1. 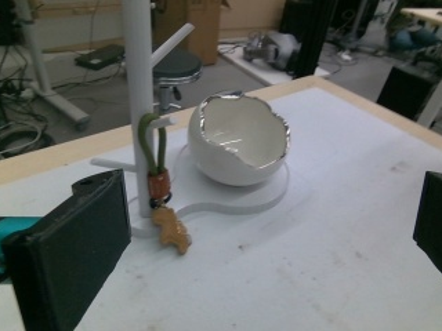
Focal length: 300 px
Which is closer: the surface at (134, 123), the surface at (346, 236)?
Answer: the surface at (134, 123)
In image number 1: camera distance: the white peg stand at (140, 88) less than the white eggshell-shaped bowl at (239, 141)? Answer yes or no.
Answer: yes
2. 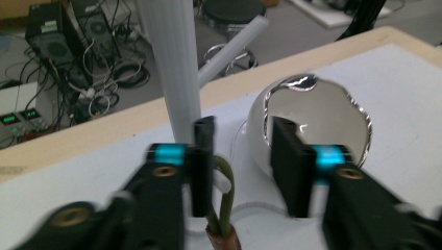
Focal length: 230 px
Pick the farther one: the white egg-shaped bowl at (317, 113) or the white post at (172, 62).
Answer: the white egg-shaped bowl
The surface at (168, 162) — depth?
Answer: 7.6 cm
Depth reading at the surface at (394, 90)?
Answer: 41.5 cm
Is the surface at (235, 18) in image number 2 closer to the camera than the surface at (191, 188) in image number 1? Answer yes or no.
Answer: no
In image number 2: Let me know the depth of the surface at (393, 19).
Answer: 205.6 cm
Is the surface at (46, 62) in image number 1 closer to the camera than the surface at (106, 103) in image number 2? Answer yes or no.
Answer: no
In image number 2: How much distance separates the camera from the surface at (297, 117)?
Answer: 29.2 cm
